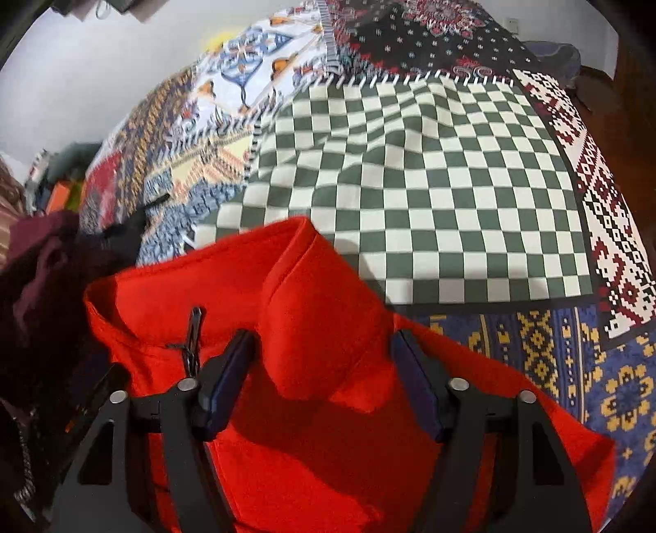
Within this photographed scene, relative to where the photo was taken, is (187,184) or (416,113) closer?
(416,113)

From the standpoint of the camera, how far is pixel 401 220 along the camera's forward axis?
0.140 m

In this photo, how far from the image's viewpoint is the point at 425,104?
153 millimetres

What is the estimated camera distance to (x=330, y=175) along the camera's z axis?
154mm

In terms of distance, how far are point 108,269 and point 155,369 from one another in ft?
0.418

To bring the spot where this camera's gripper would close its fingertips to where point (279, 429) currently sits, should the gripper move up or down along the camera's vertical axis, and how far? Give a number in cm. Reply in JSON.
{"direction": "down", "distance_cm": 3.5}

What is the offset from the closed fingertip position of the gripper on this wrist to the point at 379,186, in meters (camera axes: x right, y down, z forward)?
(0.035, -0.089, 0.018)

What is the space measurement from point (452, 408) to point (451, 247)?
93 mm

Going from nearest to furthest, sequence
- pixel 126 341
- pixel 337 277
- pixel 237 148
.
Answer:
pixel 337 277 → pixel 126 341 → pixel 237 148

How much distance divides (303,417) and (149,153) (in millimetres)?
364

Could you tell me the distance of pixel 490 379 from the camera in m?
0.089

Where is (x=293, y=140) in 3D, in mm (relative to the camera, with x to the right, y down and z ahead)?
(-21, -102, 176)

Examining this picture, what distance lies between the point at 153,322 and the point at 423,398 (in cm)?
14.9

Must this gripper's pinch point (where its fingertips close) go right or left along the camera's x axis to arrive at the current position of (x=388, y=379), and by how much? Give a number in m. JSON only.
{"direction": "right", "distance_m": 0.029}

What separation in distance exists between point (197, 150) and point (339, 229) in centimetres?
18.8

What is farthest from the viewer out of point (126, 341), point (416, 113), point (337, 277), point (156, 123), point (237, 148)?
point (156, 123)

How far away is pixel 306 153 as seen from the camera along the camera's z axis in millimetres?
164

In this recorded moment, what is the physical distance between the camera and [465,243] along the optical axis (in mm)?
127

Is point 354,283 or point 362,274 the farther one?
point 362,274

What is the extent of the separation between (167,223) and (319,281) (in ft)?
0.593

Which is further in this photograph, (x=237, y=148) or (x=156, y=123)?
(x=156, y=123)

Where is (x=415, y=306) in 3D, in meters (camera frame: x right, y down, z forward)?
(0.048, 0.017, 0.122)

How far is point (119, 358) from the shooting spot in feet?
0.421

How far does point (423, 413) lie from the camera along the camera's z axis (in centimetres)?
7.0

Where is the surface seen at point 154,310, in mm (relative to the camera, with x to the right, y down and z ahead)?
(-101, 23, 129)

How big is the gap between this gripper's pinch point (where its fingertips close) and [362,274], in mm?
41

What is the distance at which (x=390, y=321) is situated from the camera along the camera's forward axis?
0.114 metres
